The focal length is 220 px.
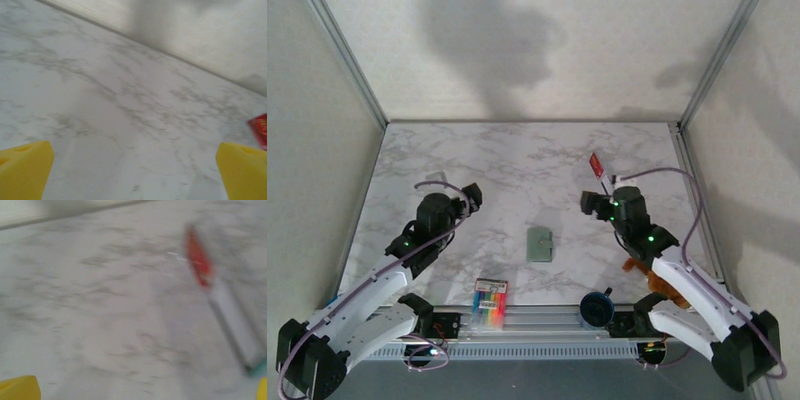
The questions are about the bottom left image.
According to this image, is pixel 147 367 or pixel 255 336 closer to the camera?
pixel 255 336

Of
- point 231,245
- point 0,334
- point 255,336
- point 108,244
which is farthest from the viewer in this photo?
point 108,244

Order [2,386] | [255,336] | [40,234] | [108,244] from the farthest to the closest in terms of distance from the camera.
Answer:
[40,234]
[108,244]
[255,336]
[2,386]

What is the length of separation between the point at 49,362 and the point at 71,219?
0.366 metres

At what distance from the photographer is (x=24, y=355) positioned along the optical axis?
36.2cm

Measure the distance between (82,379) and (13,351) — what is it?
14.5 cm

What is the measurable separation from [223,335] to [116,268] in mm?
225

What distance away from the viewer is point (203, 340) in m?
0.289

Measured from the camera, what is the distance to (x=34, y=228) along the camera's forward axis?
0.583m

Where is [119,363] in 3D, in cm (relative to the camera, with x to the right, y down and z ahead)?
(-1.9, 8.8, 30.6)

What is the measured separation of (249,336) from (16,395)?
0.574 ft

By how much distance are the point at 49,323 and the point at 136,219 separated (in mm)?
282

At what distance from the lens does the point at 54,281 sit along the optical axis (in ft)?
1.449

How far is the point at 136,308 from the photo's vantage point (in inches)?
13.77

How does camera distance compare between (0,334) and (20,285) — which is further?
(20,285)

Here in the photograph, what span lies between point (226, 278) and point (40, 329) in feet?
1.044

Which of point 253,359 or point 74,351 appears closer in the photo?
point 253,359

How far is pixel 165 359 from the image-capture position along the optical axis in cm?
29.0

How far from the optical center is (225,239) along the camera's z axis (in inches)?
14.87

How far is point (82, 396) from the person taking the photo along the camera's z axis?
29.5 cm

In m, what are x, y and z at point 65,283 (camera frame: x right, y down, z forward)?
(-0.130, -0.032, 0.431)

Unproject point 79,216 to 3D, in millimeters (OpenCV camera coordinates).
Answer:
(-133, -204, 552)

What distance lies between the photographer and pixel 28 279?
1.544ft
